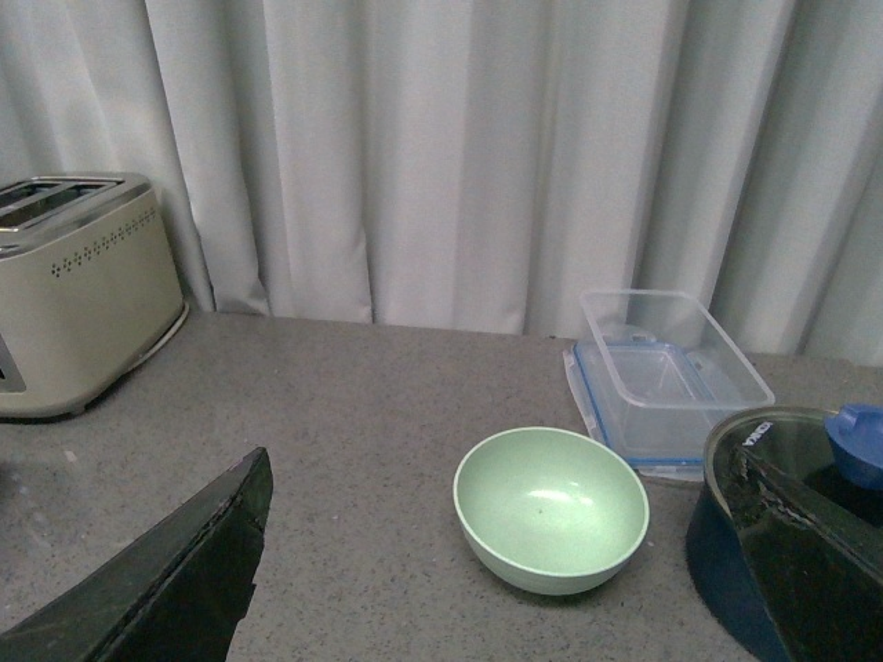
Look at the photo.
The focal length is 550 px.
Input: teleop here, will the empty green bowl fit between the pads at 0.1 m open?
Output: No
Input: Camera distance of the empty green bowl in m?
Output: 0.432 m
